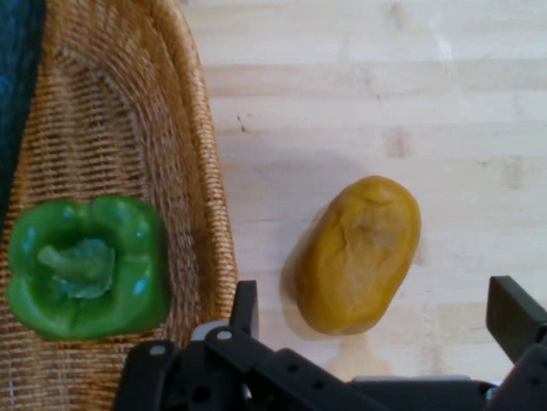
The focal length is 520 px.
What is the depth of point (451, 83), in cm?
36.2
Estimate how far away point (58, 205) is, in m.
0.242
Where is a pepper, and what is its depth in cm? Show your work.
Location: (88, 261)
Edges: (80, 202), (93, 338)
Size in pixels = √((93 - 80)² + (338 - 202)²) = 137 px
True size ≈ 6.3 cm
Distance = focal length · true size / size in pixels = 520 · 6.3 / 137 = 23.9 cm
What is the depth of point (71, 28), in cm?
34.2
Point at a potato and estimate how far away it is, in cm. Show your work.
Location: (354, 265)
Edges: (316, 329), (398, 185)
Size in pixels = √((398 - 316)² + (329 - 185)²) = 166 px
True size ≈ 9.1 cm
Distance = focal length · true size / size in pixels = 520 · 9.1 / 166 = 28.5 cm
